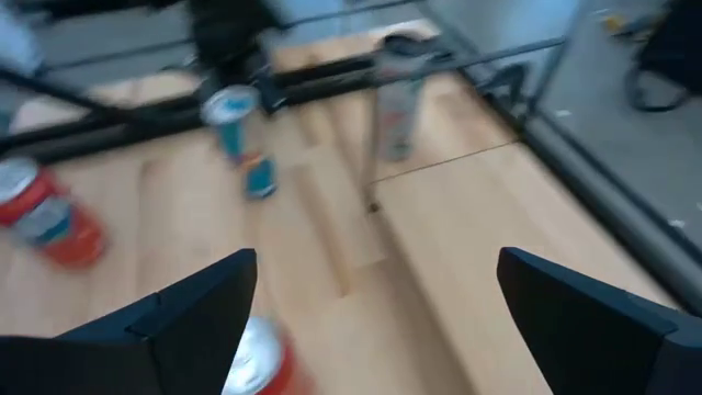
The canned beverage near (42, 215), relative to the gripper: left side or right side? left
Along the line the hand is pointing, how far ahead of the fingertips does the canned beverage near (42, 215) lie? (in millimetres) 213
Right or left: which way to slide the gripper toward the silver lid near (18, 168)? left
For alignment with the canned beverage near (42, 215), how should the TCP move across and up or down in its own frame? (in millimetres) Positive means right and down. (-306, 77)
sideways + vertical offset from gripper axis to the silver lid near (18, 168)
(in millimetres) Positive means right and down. (-326, 34)
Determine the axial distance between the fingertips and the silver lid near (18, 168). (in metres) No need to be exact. 0.23
